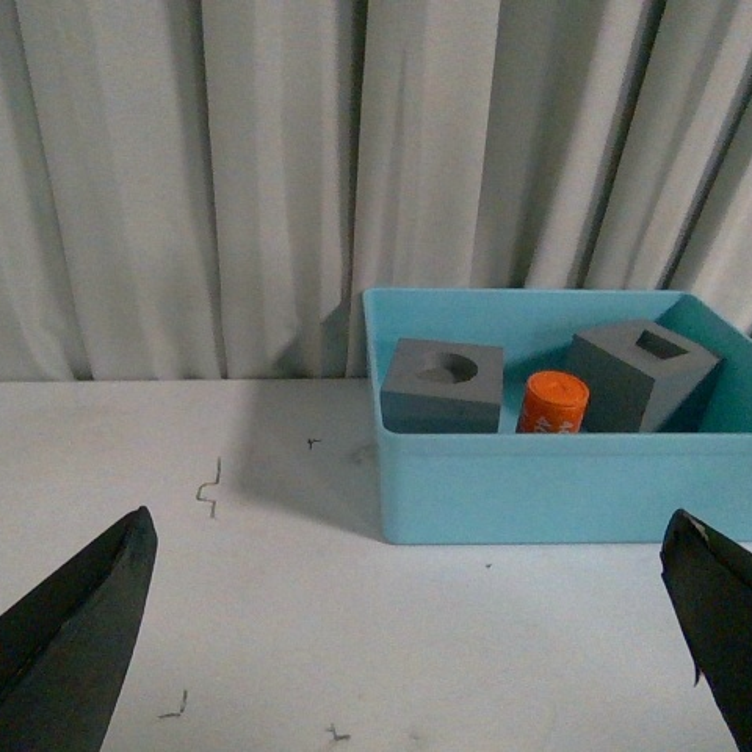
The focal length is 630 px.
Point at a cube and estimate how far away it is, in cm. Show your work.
Location: (442, 387)
Edges: (384, 384), (502, 389)
Apparent size = √((502 − 384)² + (389 − 384)²) = 118 px
Physical size ≈ 8.6 cm
Distance from the camera = focal length × physical size ÷ apparent size = 630 × 8.6 ÷ 118 = 45.9 cm
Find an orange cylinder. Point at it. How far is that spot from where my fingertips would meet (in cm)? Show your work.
Where the fingertips would meet: at (394, 517), depth ≈ 10.2 cm
Orange cylinder: at (553, 406), depth ≈ 45.7 cm
Ahead = object depth − fingertip depth = 45.7 − 10.2 = 35.5 cm
Right of the fingertips ≈ 14.8 cm
Down from the fingertips ≈ -0.6 cm
Distance = √(ahead² + right² + down²) = √(35.5² + 14.8² + (-0.6)²) = 38.5 cm
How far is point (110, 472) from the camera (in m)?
0.512
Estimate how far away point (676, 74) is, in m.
0.492
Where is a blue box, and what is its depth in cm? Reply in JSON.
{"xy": [533, 494], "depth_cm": 41.4}
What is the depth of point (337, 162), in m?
0.518
